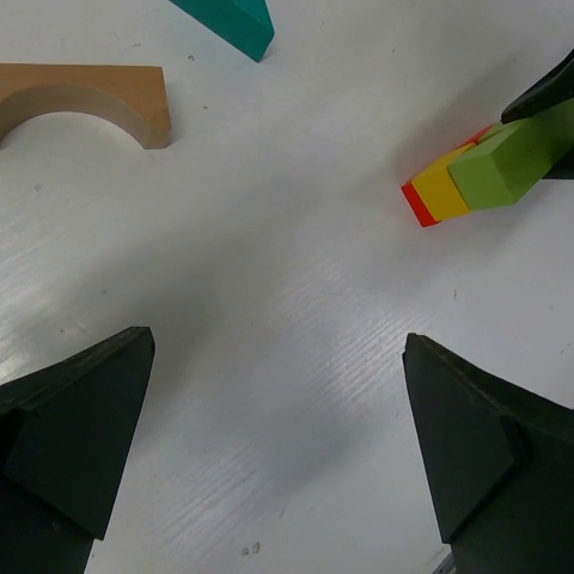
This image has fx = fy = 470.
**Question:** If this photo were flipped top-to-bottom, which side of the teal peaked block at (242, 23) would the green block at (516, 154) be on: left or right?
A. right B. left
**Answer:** A. right

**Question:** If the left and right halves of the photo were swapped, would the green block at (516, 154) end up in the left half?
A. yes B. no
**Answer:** A. yes

